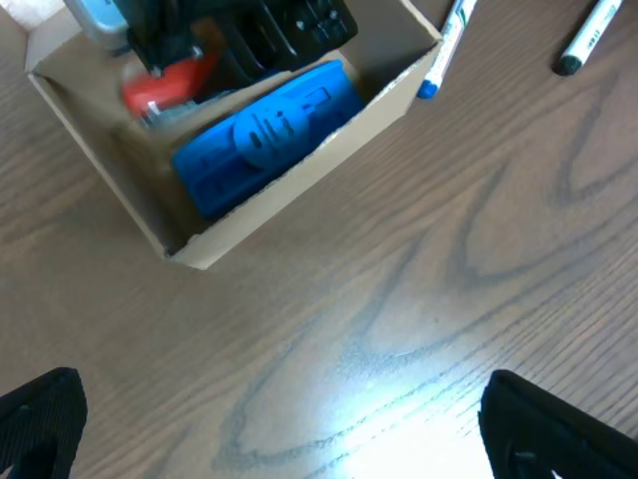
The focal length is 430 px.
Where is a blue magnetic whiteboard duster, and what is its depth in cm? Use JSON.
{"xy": [262, 140], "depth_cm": 30.1}
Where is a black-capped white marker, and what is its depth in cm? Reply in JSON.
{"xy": [589, 33], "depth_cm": 31.2}
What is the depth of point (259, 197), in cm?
23.5
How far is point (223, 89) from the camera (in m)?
0.233
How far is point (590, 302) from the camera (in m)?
0.303
